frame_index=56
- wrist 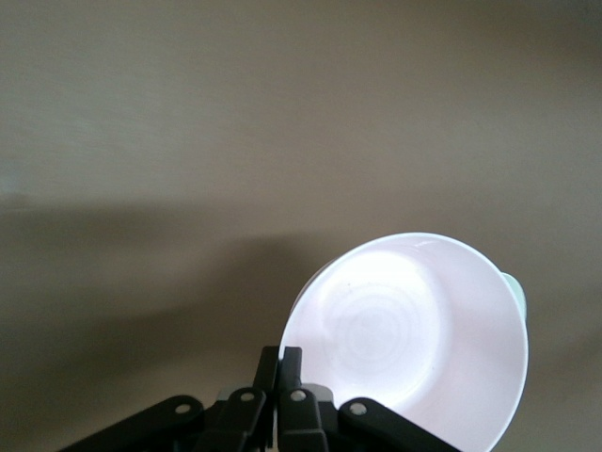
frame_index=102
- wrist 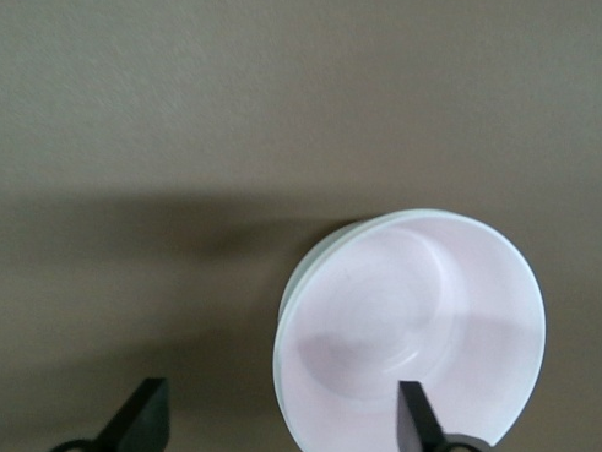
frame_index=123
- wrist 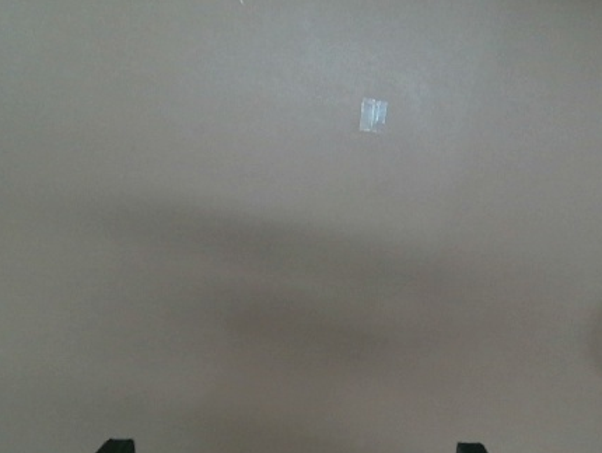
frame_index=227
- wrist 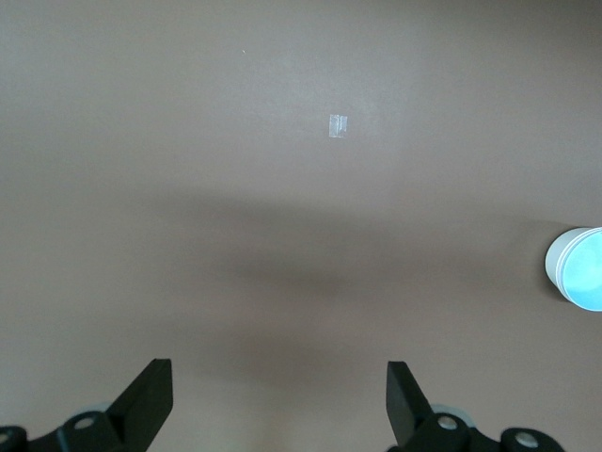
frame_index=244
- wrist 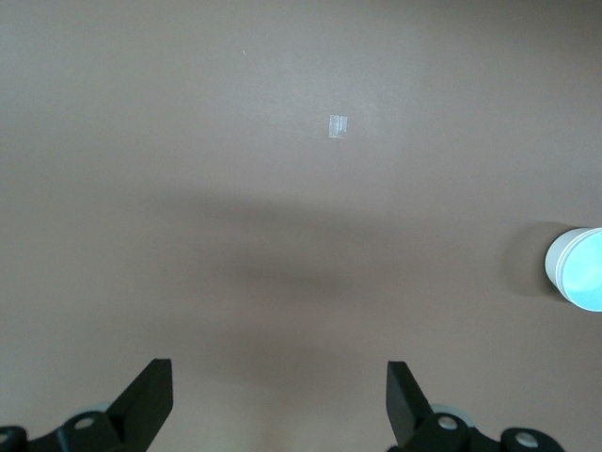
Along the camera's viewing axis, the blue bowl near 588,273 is 507 millimetres out.
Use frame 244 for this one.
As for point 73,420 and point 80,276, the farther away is point 80,276.
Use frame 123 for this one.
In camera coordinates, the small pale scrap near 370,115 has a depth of 531 millimetres.
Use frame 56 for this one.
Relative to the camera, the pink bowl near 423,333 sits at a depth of 204 millimetres.
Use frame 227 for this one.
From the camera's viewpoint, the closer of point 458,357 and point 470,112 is point 470,112.
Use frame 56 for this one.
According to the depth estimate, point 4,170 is 207 millimetres from the camera.
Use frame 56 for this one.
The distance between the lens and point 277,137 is 282 millimetres.
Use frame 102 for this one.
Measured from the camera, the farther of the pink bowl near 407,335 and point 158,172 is the pink bowl near 407,335.
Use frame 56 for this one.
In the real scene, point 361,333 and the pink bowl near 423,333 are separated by 36 millimetres, point to point.
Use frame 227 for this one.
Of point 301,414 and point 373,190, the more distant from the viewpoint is point 301,414.
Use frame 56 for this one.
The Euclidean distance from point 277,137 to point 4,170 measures 173 millimetres.
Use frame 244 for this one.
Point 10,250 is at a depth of 561 millimetres.
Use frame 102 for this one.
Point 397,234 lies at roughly 227 millimetres from the camera.
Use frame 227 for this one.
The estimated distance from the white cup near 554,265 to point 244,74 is 516 millimetres.
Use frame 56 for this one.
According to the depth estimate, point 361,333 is 201 millimetres from the camera.
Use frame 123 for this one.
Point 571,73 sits 515 millimetres from the camera.
